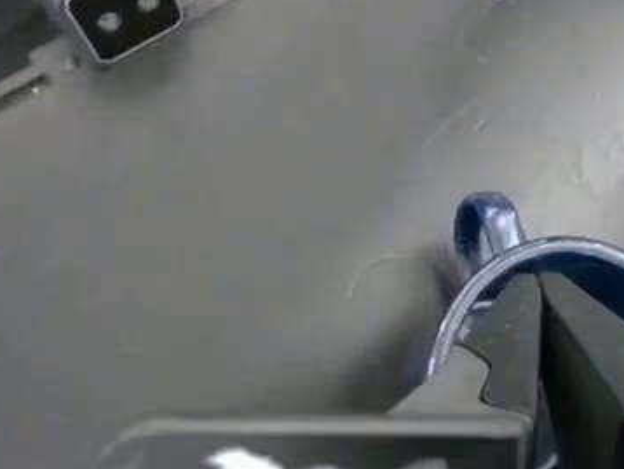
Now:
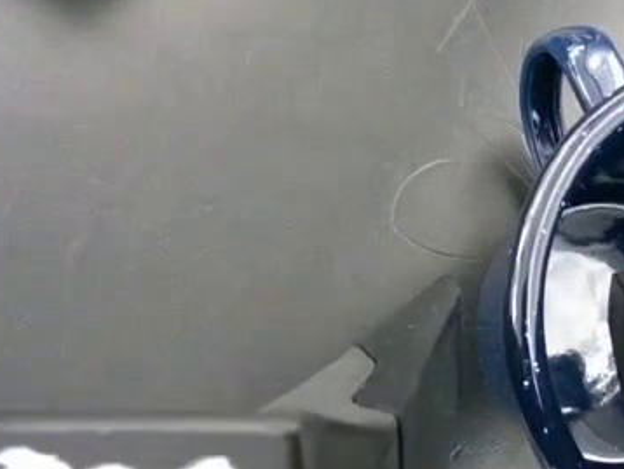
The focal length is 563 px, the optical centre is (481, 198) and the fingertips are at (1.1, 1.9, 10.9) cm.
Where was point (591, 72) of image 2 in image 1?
[498, 233]
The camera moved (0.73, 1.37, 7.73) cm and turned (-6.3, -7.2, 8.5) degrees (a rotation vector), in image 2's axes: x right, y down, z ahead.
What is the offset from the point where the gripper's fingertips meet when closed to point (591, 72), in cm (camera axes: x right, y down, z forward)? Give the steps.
Match in image 1: (498, 233)
Lens distortion: small
Corrected for the turn = (498, 233) rotated by (6.3, 7.2, -8.5) degrees = (570, 163)
Shift in y = 163 − 72 = 91 px
Pixels from centre = 163 − 198 = -35 px
Depth = (focal length × move down − pixels from centre × move ahead) ÷ shift = (563 × 1.37 − (-35) × 7.73) ÷ 91 = (771.31 − (-270.55)) ÷ 91 = 1041.86 ÷ 91 = 11.4 cm
Right of the camera = (x − centre x) × depth ÷ focal length = (591 − 481) × 11.4 ÷ 563 = 2.2 cm
Down from the camera = (y − centre y) × depth ÷ focal length = (72 − 198) × 11.4 ÷ 563 = -2.6 cm
From the fingertips = (right, down, depth) − fingertips = (2.2, -2.6, 11.4) − (1.1, 1.9, 10.9) = (1.1, -4.5, 0.5) cm
Between the fingers? no
